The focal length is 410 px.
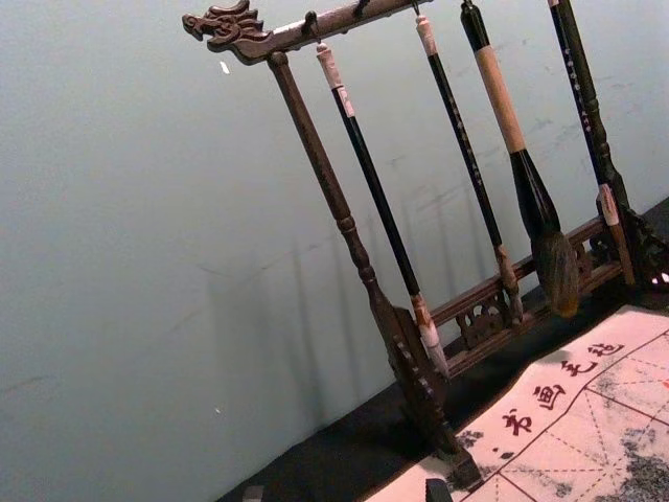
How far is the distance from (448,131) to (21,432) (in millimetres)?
445

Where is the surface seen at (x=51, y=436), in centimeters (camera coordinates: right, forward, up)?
(-22.4, 32.1, -15.1)

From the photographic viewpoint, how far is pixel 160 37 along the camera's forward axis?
32.3cm

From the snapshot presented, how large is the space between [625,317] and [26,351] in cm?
46.0

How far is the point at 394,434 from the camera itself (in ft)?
1.03

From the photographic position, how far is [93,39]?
30.9cm

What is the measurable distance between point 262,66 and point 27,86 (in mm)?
175

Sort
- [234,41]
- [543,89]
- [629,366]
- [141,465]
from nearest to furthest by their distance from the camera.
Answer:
[234,41]
[629,366]
[141,465]
[543,89]

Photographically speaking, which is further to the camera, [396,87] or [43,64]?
[396,87]

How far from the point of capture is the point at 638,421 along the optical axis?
243 mm

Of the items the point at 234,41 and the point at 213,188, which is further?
the point at 213,188

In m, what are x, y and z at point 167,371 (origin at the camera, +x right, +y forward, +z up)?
(-0.141, 0.343, -0.106)

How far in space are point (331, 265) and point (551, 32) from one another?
363mm

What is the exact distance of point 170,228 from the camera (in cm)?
33.8

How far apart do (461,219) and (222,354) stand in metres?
0.26

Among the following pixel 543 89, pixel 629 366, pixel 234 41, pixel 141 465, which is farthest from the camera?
pixel 543 89

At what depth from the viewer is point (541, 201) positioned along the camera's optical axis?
27.9 centimetres

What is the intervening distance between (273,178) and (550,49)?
1.158 feet

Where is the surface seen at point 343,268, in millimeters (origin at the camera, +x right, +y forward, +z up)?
(7, 378, -21)

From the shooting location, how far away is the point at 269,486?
0.32 meters

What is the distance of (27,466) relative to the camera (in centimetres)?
31.7

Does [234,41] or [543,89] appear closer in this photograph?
[234,41]

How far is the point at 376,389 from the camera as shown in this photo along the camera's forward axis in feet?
1.30
